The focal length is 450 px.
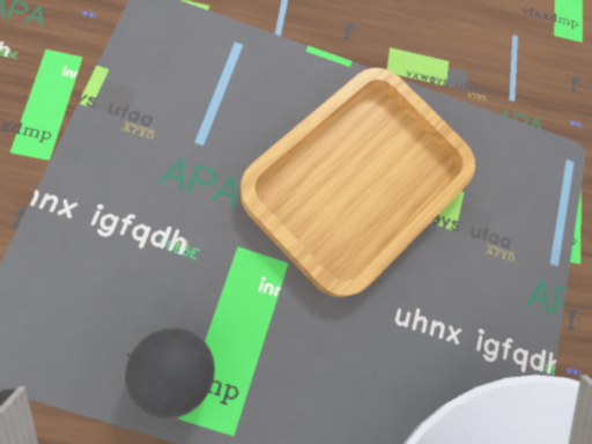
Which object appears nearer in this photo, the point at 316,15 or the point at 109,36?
the point at 109,36

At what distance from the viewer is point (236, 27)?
0.295 m

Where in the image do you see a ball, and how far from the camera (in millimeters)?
(169,374), 202 millimeters

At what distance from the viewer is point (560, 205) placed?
0.971 ft

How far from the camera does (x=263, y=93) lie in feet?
0.939

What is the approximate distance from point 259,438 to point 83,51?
0.250 meters

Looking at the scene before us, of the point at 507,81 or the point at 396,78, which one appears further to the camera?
the point at 507,81

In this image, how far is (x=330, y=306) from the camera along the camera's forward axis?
26.1 centimetres

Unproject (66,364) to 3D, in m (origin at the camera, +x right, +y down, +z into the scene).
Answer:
(-0.120, 0.075, 0.236)

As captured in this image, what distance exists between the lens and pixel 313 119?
0.271 m

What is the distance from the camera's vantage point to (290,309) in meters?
0.258

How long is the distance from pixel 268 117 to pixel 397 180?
0.090 metres

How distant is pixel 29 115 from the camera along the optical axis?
0.866ft

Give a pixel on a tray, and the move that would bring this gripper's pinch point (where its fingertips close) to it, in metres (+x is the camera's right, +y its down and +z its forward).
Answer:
[356,182], offset (0.036, -0.062, 0.191)

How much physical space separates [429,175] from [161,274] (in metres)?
0.174

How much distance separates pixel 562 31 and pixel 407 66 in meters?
0.126

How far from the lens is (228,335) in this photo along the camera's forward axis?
0.250 m

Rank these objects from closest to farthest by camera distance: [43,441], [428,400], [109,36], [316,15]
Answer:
[43,441] < [428,400] < [109,36] < [316,15]

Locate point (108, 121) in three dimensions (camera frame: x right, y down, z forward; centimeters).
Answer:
(-11.2, -6.0, 26.9)
